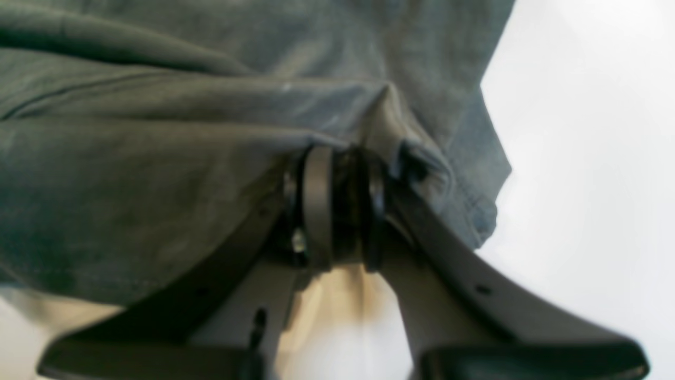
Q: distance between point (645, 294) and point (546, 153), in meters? 0.107
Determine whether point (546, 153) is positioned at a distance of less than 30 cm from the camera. yep
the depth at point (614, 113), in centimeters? 14.2
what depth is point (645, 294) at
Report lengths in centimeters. 16.0
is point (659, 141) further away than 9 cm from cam yep
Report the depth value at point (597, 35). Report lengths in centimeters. 13.6
